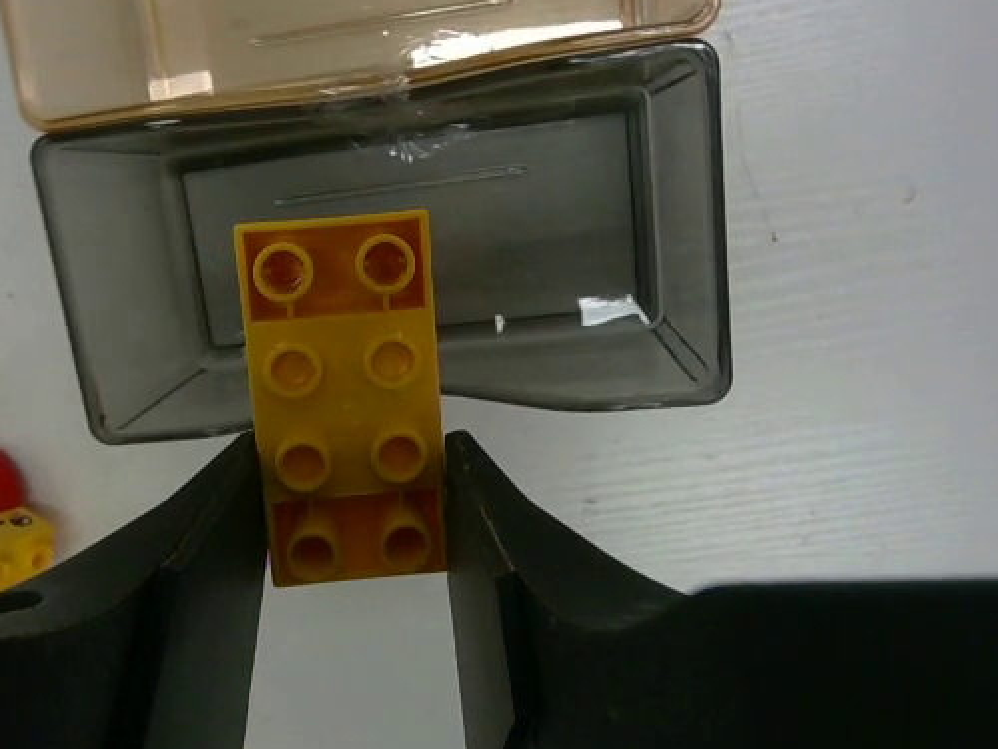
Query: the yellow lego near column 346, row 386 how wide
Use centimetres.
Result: 3.2 centimetres
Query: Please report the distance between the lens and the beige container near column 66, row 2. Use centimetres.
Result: 20.3 centimetres
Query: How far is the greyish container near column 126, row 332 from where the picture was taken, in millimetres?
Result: 221 millimetres
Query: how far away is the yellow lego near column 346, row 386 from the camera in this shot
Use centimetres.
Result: 13.5 centimetres
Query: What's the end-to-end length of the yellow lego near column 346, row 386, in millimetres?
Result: 63 millimetres
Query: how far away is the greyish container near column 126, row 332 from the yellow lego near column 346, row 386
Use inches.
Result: 4.3 inches
